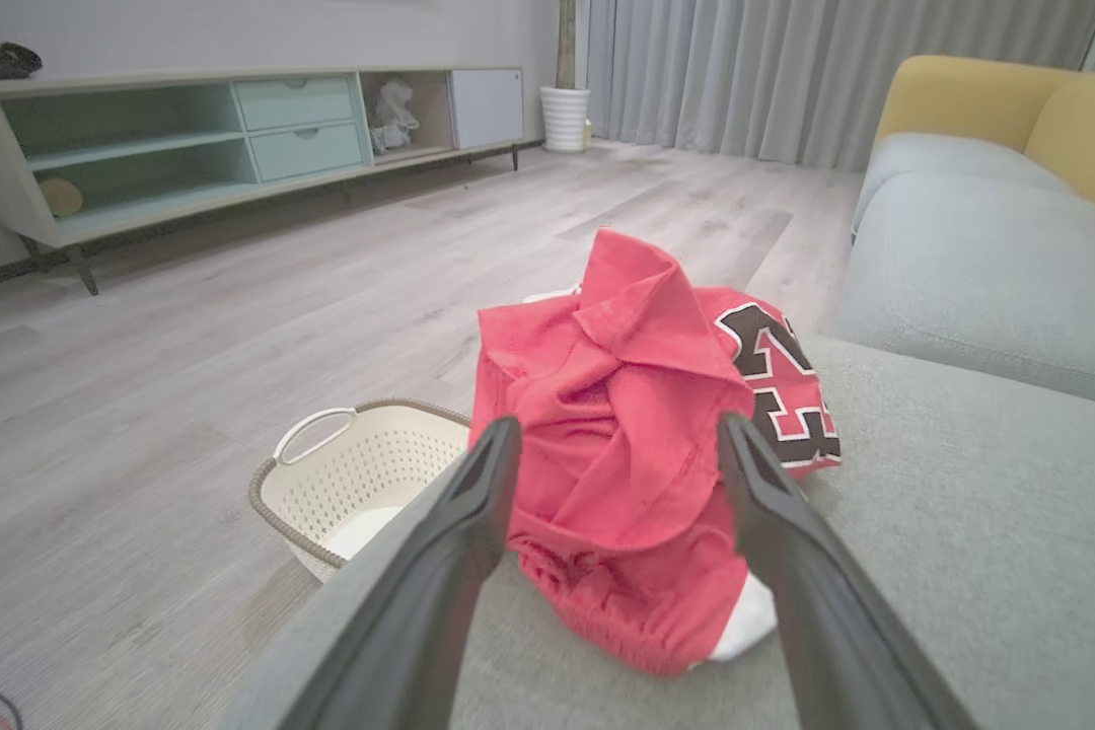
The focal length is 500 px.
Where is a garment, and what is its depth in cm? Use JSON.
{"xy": [612, 373], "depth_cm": 22.5}
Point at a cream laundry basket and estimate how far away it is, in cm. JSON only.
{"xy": [329, 493], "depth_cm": 67.2}
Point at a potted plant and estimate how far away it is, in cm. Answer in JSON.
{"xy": [563, 97], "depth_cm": 309.0}
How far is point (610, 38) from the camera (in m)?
3.54
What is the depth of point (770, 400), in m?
0.25
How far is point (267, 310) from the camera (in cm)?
122.7
